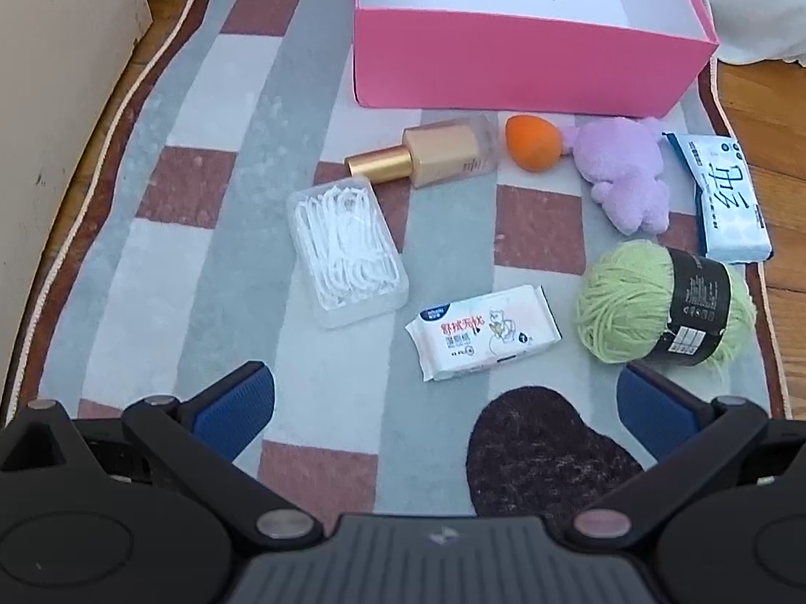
nearer the camera, the foundation bottle at x=429, y=155 or the small tissue pack at x=484, y=332 ... The small tissue pack
the orange sponge at x=534, y=143 breadth ... 1.8 in
which farther the floss-pick case at x=347, y=258 or the orange sponge at x=534, y=143 ... The orange sponge
the floss-pick case at x=347, y=258 tip-to-tip length ... 3.6 in
distance the purple plush at x=624, y=175 to the rug at x=262, y=200 ... 10.7 in
the small tissue pack at x=484, y=332 length ... 3.4 in
